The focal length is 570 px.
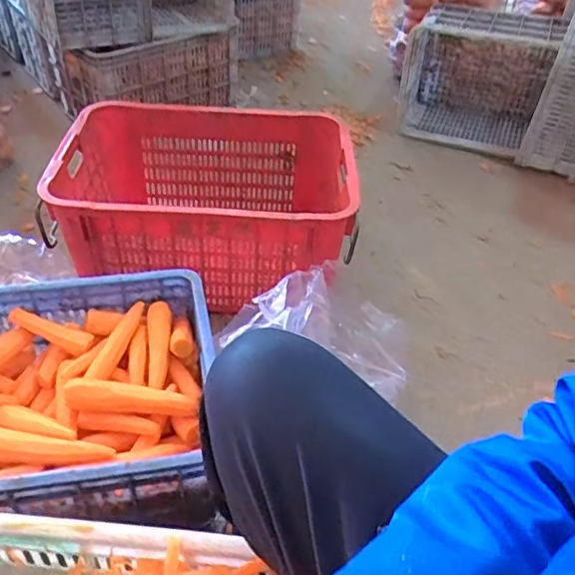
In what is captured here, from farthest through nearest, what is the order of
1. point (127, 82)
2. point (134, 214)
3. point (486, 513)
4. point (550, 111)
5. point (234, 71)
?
point (234, 71) → point (127, 82) → point (550, 111) → point (134, 214) → point (486, 513)

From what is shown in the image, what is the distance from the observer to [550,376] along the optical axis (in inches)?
46.14

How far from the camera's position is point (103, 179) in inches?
54.97

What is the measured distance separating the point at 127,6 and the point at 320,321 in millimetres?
1391

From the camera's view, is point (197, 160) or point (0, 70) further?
point (0, 70)

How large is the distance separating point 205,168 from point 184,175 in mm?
61

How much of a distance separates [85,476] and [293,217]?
1.892ft

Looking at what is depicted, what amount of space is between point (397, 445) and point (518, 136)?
1.725m

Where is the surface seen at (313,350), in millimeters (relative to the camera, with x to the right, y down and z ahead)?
(25, 60, 535)

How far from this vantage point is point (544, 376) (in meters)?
1.178

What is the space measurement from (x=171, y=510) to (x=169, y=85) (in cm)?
162.1

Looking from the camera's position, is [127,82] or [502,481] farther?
[127,82]

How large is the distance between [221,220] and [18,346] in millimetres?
418

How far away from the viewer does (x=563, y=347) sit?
4.118 ft

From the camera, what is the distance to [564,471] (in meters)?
0.335

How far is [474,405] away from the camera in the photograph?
1.105 meters

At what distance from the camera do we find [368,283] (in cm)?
136.5

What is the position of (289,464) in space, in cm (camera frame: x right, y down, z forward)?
(0.2, 14.6, 46.8)

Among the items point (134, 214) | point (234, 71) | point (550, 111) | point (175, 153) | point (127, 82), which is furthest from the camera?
point (234, 71)

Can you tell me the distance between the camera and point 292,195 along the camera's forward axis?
157.2 centimetres

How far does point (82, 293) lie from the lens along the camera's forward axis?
0.940 meters

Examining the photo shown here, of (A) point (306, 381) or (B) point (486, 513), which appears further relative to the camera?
(A) point (306, 381)

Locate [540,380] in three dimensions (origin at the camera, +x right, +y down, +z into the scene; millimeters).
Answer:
(519, 192, 1167)
